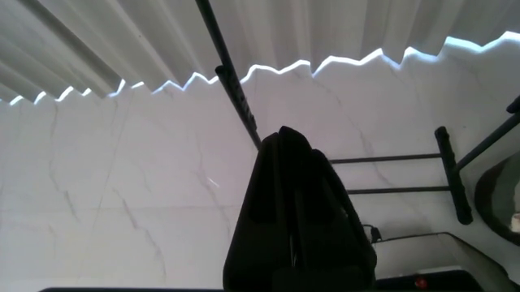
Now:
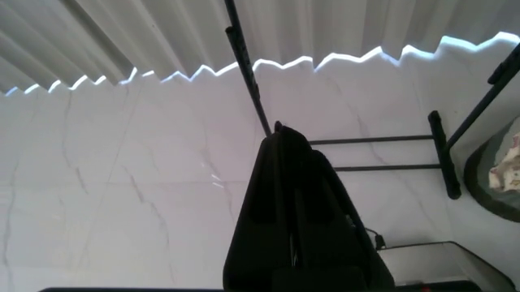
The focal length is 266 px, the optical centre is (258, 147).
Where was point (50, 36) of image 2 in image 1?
[28, 50]
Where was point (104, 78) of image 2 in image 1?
[90, 90]
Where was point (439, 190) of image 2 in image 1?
[449, 214]
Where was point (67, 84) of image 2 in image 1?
[53, 96]
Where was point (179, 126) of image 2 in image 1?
[172, 143]
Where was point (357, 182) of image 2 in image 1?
[362, 206]
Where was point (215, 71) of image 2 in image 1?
[208, 79]
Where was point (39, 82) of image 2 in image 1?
[22, 94]
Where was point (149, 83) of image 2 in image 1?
[139, 95]
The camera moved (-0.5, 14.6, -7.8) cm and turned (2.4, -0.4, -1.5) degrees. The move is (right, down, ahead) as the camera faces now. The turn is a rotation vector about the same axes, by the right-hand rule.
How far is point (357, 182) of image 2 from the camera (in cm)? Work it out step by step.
In image 1: (362, 206)
Lens distortion: small
With the camera's turn undone = (362, 206) rotated by (-2.4, 0.4, 1.5) degrees = (364, 221)
Shift in y = 221 − 182 = 39 px
Pixels from centre = 221 − 147 = 74 px
Depth = (focal length × move down − pixels from centre × move ahead) / shift = (266 × 14.6 − 74 × (-7.8)) / 39 = (3883.6 − (-577.2)) / 39 = 4460.8 / 39 = 114.4 cm
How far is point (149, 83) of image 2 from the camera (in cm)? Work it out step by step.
In image 1: (139, 95)
Lens distortion: small
With the camera's turn undone = (139, 95) rotated by (-2.4, 0.4, 1.5) degrees = (143, 104)
Shift in y = 104 − 83 = 21 px
Pixels from centre = 104 − 147 = -43 px
Depth = (focal length × move down − pixels from centre × move ahead) / shift = (266 × 14.6 − (-43) × (-7.8)) / 21 = (3883.6 − 335.4) / 21 = 3548.2 / 21 = 169.0 cm
